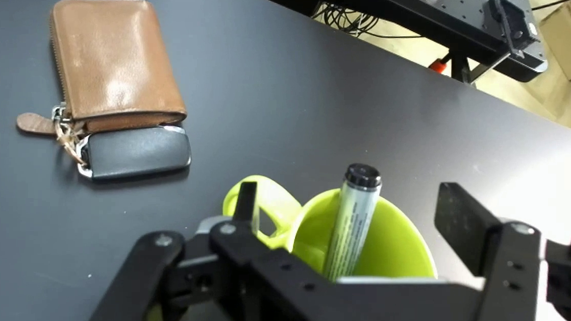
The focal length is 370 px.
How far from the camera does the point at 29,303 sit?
20.9cm

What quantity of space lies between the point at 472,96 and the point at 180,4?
1.129 ft

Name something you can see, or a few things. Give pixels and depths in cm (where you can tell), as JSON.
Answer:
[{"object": "dark key fob", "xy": [138, 153], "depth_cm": 25.2}, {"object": "brown wallet", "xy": [115, 60], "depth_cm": 26.4}, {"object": "marker", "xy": [352, 227]}]

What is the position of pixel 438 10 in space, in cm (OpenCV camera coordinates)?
(18.1, -17.8, 44.4)

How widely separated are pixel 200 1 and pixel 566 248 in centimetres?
34.4

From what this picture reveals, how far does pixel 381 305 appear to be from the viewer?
8.8 centimetres

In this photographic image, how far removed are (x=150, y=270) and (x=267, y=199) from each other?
0.103m

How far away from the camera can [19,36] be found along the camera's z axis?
27.6cm

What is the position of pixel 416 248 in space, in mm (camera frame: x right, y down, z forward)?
(69, 46, 199)

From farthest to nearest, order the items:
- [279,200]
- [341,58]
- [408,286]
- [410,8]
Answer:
1. [410,8]
2. [341,58]
3. [279,200]
4. [408,286]

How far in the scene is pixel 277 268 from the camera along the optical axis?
0.302ft

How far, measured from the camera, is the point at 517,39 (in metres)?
0.447

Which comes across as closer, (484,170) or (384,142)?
(384,142)

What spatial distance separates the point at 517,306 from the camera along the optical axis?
79 mm

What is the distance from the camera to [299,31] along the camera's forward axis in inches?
15.37

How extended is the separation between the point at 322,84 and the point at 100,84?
202mm

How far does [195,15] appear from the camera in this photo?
348mm

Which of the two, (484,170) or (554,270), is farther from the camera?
(484,170)
